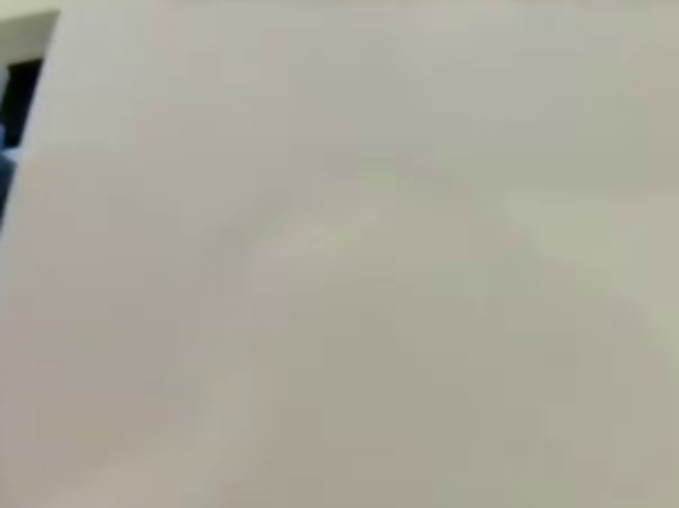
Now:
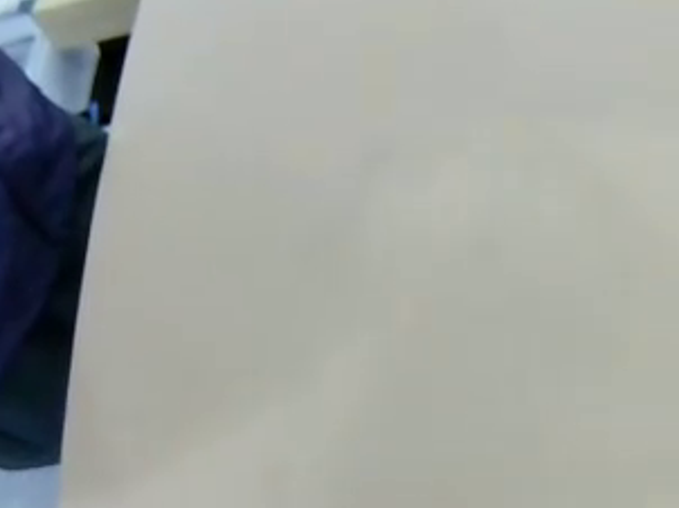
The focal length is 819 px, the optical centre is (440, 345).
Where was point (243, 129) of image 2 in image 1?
[151, 157]
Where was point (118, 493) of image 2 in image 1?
[19, 507]
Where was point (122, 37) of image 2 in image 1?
[34, 61]
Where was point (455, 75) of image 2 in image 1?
[356, 113]
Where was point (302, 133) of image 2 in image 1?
[207, 164]
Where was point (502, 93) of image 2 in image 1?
[400, 132]
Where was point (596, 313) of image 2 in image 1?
[482, 344]
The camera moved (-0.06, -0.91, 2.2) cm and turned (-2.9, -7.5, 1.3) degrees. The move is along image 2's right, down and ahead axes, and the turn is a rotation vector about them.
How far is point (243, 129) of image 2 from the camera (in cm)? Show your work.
Match in image 1: (151, 157)
Lens distortion: too large to triangulate
Depth by eye ≈ 53.5 cm
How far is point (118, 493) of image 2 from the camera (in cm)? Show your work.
Match in image 1: (19, 507)
Lens distortion: too large to triangulate
Depth by eye ≈ 47.0 cm
